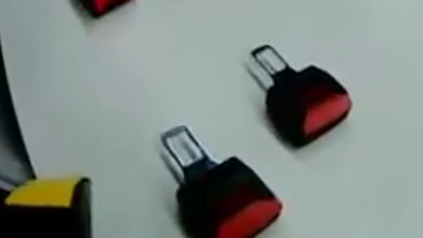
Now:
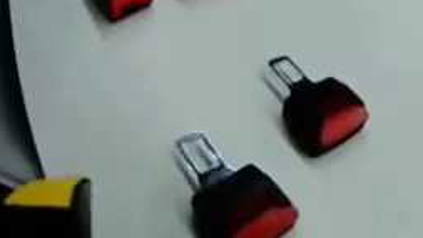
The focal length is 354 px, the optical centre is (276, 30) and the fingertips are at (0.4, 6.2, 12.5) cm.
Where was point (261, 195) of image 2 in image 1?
[244, 187]
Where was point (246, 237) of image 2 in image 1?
[231, 229]
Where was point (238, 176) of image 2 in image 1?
[221, 169]
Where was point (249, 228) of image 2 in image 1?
[234, 221]
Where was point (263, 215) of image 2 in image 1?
[247, 207]
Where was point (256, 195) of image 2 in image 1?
[239, 187]
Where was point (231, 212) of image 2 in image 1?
[216, 205]
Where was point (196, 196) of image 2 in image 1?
[181, 190]
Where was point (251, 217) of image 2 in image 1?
[235, 209]
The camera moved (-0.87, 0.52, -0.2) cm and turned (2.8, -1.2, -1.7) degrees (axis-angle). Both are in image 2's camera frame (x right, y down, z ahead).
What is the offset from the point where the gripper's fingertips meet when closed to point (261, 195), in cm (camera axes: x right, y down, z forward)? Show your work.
In image 1: (244, 187)
Lens distortion: too large to triangulate
Depth ≈ 18.4 cm
Right of the camera ≈ -0.8 cm
Down from the camera ≈ 9.3 cm
Offset = (right, down, depth) - fingertips = (-0.8, 9.3, 18.4) - (0.4, 6.2, 12.5) = (-1.2, 3.1, 5.9) cm
Between the fingers? no
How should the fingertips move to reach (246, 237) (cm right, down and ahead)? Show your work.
In image 1: (231, 229)
Lens distortion: too large to triangulate
Depth ≈ 16.8 cm
Right of the camera ≈ -1.6 cm
Down from the camera ≈ 11.2 cm
Offset = (right, down, depth) - fingertips = (-1.6, 11.2, 16.8) - (0.4, 6.2, 12.5) = (-2.0, 5.0, 4.3) cm
Between the fingers? no
